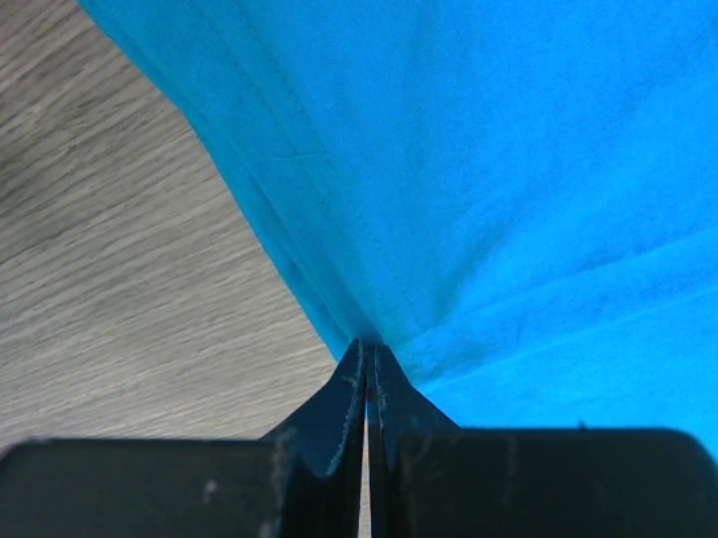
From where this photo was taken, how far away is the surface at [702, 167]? 11.6 cm
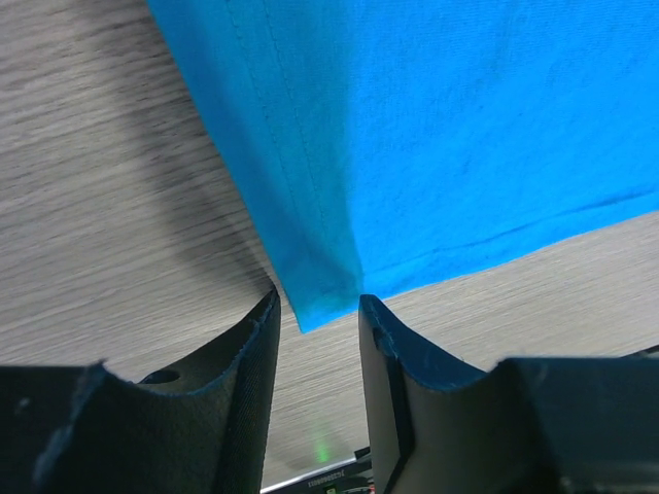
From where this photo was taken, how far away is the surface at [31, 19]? 7.2 cm
